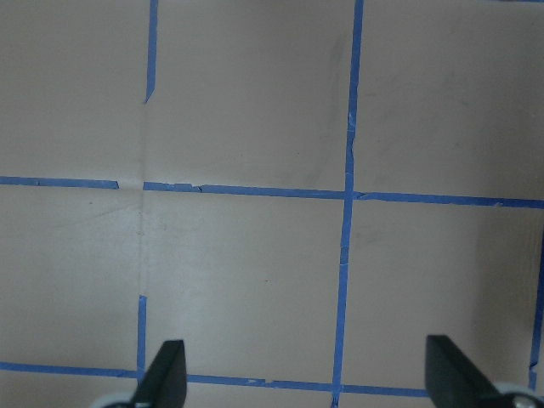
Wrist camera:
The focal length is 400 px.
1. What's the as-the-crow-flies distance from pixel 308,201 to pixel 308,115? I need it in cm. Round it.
10 cm.
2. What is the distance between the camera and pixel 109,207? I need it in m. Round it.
0.48 m.
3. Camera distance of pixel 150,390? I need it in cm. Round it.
11 cm.
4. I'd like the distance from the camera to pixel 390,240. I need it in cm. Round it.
47 cm.
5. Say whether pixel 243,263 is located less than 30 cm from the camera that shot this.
No.
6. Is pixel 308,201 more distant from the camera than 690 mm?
No.
